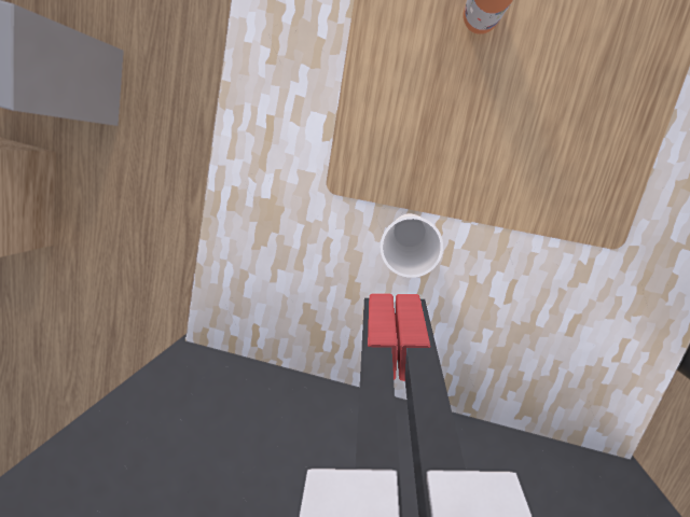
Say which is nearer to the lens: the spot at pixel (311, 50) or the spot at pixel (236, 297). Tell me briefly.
It's the spot at pixel (311, 50).
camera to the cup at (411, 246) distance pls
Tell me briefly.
The cup at (411, 246) sits about 0.522 meters away.
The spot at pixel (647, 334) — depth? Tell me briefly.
About 0.507 meters from the camera.
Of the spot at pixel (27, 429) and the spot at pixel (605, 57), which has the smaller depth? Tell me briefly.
The spot at pixel (605, 57), by the look of it.
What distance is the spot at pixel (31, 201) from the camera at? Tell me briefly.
The camera is 1.535 meters from the spot at pixel (31, 201).
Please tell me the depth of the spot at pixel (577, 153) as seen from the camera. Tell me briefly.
Somewhere near 0.465 meters.
